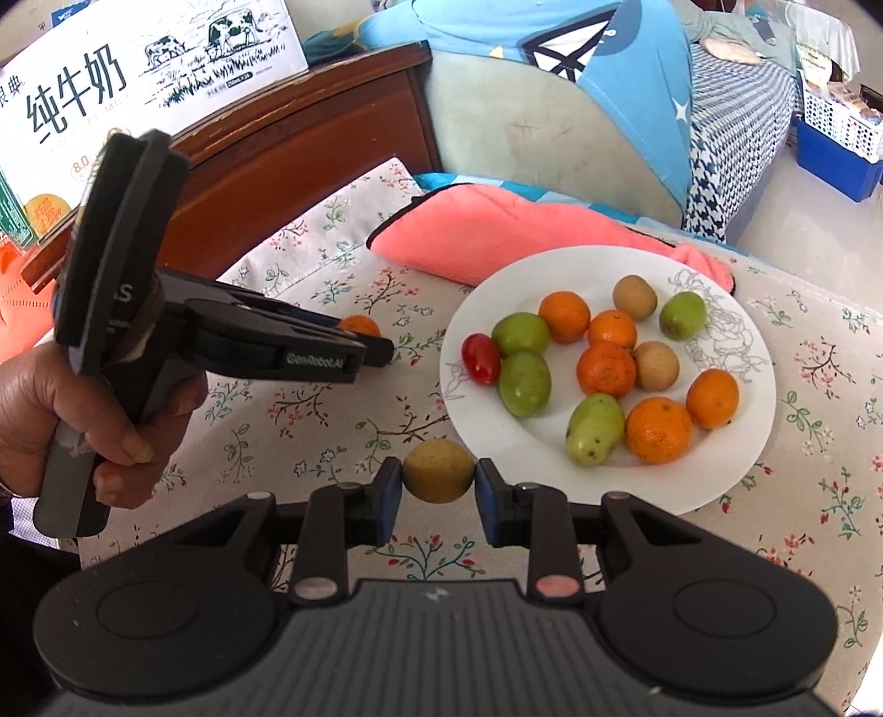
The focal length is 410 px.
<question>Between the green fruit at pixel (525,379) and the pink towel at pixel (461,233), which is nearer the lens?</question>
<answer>the green fruit</answer>
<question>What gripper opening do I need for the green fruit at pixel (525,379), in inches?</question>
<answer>approx. 1.1 inches</answer>
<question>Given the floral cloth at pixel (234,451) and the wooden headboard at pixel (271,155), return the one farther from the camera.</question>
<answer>the wooden headboard</answer>
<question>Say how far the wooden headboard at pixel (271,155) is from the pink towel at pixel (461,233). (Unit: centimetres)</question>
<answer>approx. 21.6 centimetres</answer>
